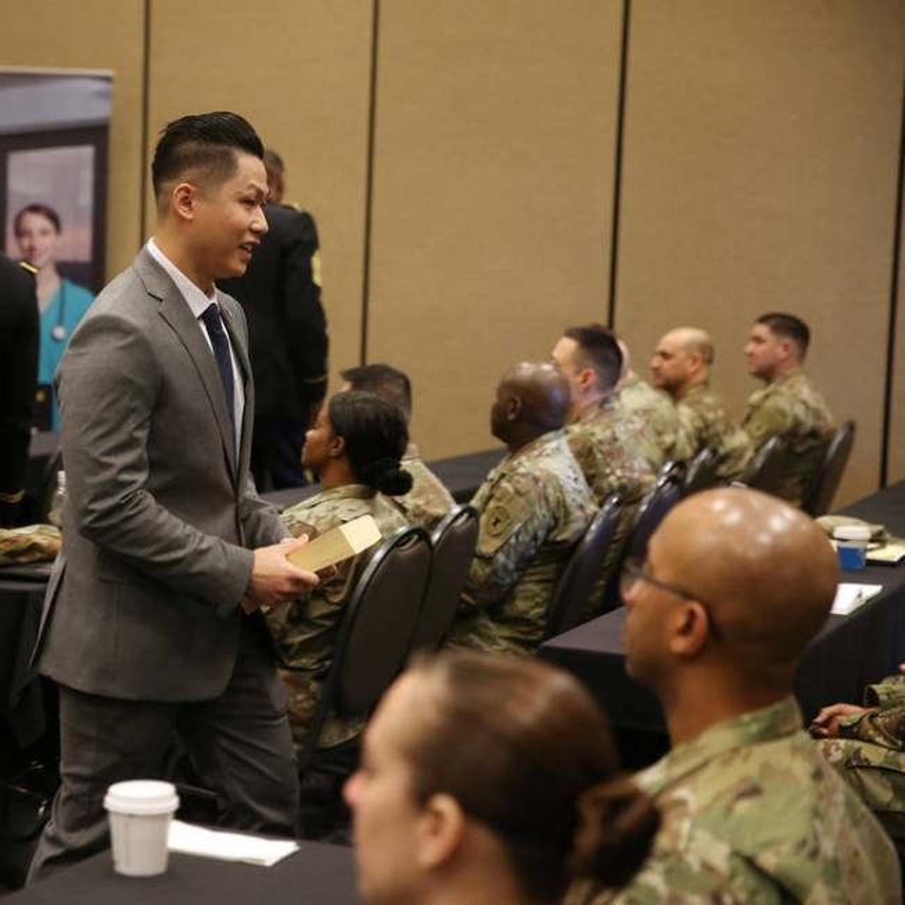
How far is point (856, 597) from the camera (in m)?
3.752
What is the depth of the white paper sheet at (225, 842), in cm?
205.1
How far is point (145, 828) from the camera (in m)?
1.923
